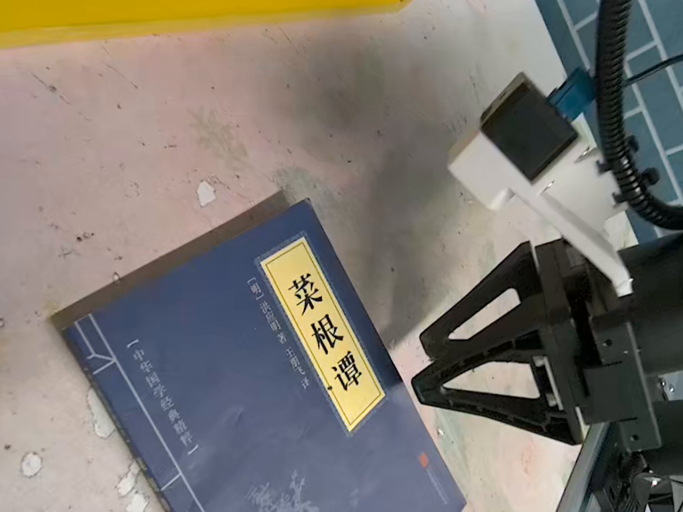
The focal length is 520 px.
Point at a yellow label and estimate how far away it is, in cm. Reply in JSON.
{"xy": [302, 288], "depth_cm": 26.7}
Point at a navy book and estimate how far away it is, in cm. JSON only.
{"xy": [236, 362], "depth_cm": 23.5}
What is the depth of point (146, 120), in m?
0.24
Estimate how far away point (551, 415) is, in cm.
23.0
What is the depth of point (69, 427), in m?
0.19
